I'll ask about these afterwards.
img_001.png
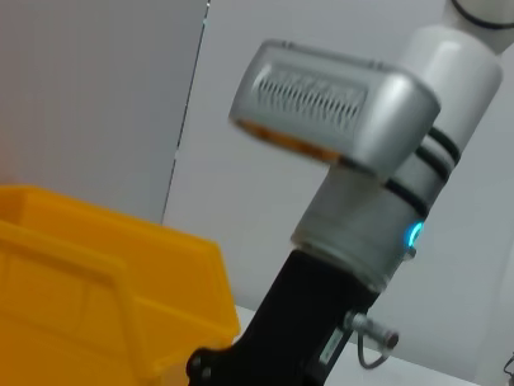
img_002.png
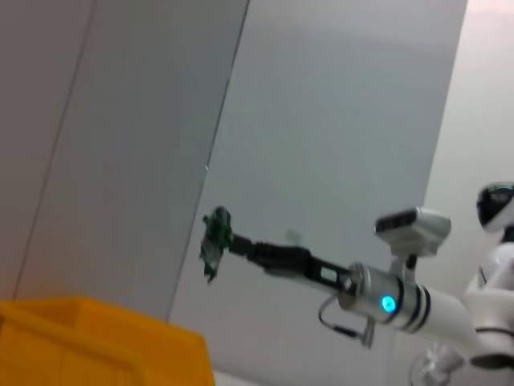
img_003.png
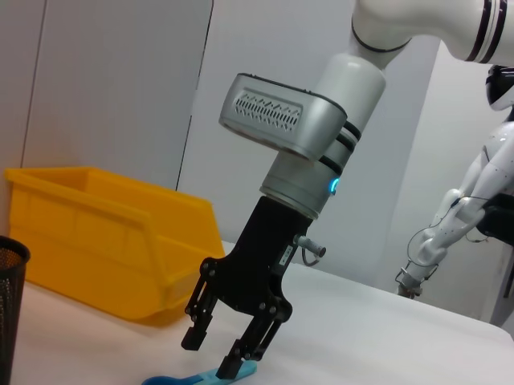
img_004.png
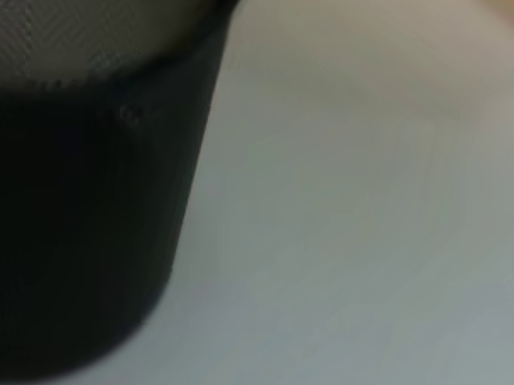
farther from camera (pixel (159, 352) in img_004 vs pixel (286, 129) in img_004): Pixel (286, 129) in img_004
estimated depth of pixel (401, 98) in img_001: 34.7 centimetres
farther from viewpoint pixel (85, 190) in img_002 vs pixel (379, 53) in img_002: Pixel (379, 53) in img_002
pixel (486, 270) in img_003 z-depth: 230.6 centimetres
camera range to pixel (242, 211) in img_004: 27.0 centimetres
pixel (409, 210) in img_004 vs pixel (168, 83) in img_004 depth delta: 11.8 centimetres
